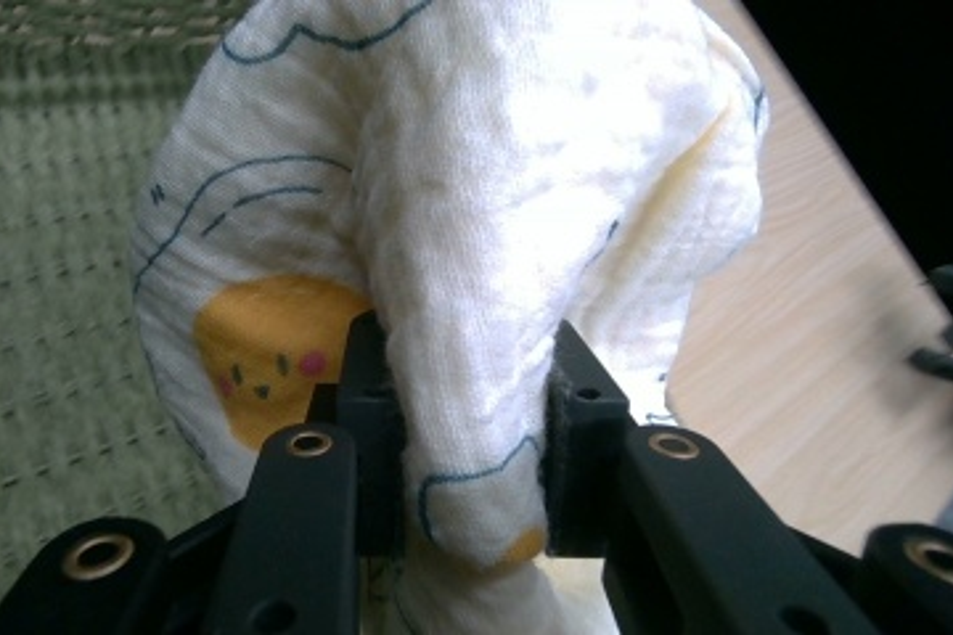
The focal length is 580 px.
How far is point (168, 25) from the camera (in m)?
0.284
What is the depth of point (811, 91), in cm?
63.4
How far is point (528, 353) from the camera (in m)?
0.078
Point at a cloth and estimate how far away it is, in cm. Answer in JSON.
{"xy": [464, 165], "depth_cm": 7.4}
